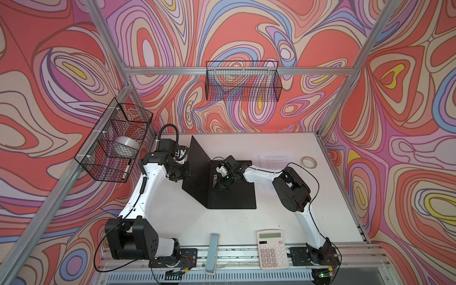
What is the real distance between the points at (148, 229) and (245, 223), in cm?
53.7
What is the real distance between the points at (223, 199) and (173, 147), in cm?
41.4
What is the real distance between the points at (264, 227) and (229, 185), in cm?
25.8
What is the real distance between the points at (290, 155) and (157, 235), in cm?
89.2
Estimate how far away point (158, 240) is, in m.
0.480
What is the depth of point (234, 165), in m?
0.816
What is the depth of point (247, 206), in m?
0.914
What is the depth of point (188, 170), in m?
0.712
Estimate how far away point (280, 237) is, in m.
0.779
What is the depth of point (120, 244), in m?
0.409
